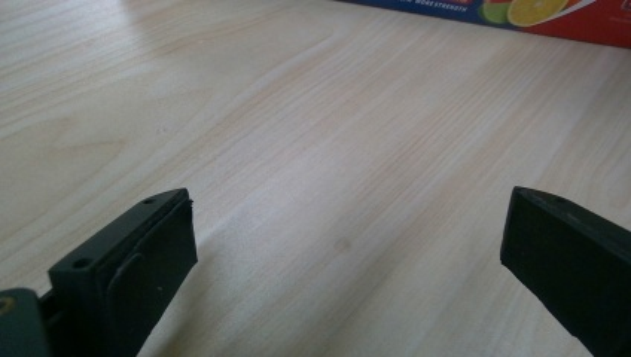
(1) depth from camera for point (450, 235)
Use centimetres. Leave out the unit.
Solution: 13.3
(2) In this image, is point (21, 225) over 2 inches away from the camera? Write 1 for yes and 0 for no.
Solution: 1
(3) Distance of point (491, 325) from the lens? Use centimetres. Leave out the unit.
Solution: 12.1
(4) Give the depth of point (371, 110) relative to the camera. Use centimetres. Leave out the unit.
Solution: 15.3
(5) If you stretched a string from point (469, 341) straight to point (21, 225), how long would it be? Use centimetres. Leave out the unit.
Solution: 16.0
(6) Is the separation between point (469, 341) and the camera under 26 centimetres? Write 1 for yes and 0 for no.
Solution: 1
